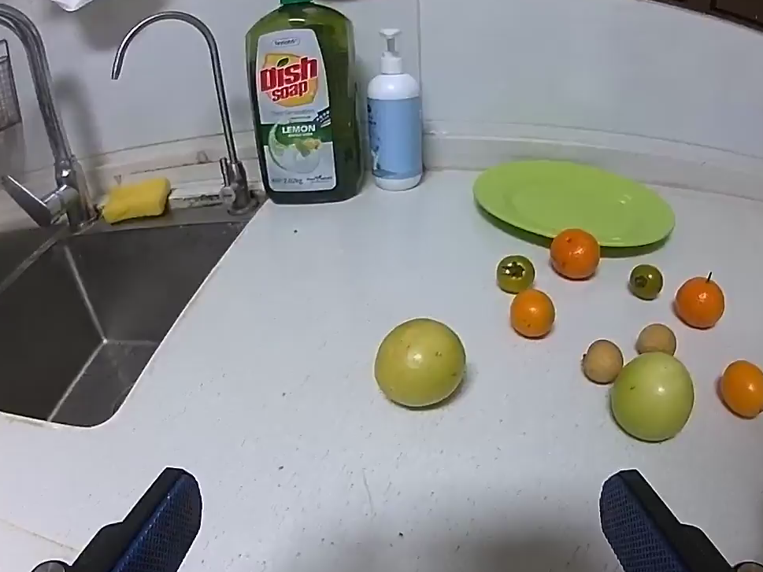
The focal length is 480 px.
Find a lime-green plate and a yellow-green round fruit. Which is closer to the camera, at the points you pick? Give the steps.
Lime-green plate: pixel (539, 197), depth ≈ 50.8 cm
Yellow-green round fruit: pixel (421, 359), depth ≈ 25.7 cm
Depths: 25.7 < 50.8
Closer: yellow-green round fruit
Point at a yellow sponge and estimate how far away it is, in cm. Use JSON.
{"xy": [146, 197], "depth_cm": 56.7}
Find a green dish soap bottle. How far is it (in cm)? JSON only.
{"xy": [298, 51], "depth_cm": 41.1}
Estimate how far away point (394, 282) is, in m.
0.390
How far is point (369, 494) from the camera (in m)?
0.235
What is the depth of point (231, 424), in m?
0.274
